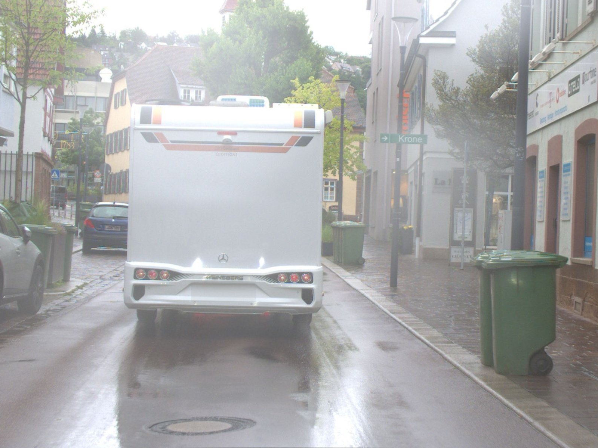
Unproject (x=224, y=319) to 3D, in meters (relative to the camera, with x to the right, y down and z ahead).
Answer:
(-0.82, 1.05, 14.16)

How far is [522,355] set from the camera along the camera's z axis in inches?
445

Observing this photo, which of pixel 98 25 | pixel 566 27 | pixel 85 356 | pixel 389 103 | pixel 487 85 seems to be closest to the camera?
pixel 85 356

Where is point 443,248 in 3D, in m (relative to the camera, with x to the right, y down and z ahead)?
(4.14, 0.69, 36.82)

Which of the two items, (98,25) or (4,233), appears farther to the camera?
(98,25)

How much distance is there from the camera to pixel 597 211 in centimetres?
1876

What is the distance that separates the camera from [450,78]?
121ft

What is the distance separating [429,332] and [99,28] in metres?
10.0

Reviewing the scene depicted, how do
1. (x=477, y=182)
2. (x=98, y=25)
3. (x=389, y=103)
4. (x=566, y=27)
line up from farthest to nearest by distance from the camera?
(x=389, y=103) → (x=477, y=182) → (x=98, y=25) → (x=566, y=27)

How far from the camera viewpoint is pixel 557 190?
21.6 meters

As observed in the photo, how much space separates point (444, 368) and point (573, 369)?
1210 mm

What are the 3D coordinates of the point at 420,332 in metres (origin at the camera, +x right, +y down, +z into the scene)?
(1.48, 1.32, 15.68)

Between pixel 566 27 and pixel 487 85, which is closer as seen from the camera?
pixel 566 27

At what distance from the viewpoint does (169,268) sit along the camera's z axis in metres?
14.1

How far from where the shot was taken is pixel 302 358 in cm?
1413

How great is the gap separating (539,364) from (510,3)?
26520mm

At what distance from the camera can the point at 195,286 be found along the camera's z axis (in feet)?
46.1

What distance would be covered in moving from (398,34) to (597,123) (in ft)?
118

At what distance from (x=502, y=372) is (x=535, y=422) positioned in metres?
2.53

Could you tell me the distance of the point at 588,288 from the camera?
60.7ft

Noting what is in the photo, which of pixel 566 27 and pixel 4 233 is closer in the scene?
pixel 4 233

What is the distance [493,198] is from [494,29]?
481 centimetres

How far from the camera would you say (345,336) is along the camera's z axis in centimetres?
1437
